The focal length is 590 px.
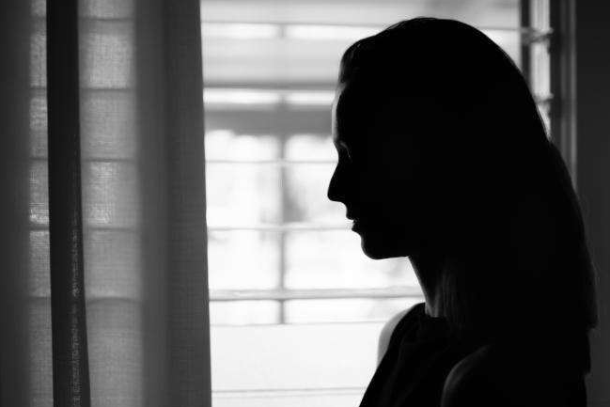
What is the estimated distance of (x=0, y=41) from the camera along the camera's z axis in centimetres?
108

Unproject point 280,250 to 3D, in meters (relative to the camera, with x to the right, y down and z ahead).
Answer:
(-0.05, 0.10, 1.27)

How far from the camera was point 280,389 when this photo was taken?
126 cm

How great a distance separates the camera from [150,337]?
110 cm

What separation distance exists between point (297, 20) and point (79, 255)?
2.02 ft

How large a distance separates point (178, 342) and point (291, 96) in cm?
54

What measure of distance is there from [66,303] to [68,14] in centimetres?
50

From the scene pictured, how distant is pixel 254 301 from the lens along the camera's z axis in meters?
1.21

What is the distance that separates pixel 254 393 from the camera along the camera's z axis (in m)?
1.25

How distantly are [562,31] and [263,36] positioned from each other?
2.02ft

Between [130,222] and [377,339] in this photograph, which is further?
[377,339]

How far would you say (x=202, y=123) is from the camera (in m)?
1.09

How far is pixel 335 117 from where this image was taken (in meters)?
0.62

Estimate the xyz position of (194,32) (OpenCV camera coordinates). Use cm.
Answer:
(-20, -31, 108)

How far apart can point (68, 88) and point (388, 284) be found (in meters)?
0.74

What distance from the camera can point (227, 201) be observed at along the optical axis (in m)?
1.27

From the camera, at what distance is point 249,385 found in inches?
50.0

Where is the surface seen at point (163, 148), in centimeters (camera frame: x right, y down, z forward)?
(-26, -10, 109)

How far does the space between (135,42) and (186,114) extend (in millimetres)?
162

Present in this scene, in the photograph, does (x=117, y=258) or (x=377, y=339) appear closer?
(x=117, y=258)
